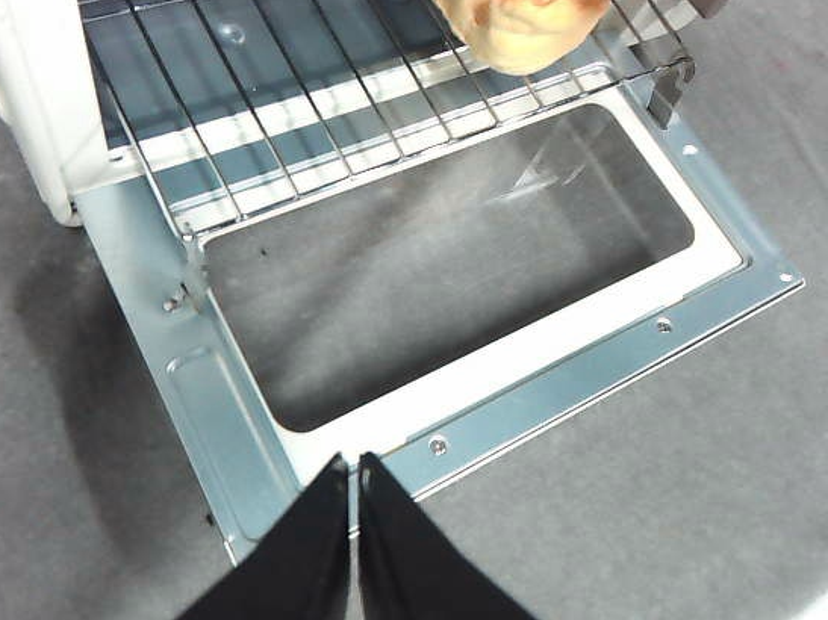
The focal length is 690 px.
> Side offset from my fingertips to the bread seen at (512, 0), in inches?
right 2.4 inches
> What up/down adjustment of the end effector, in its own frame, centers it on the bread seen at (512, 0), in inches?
up 3.5 inches
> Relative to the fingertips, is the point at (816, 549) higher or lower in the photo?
lower
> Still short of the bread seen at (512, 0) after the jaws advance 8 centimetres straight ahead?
yes
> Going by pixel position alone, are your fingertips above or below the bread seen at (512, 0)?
below
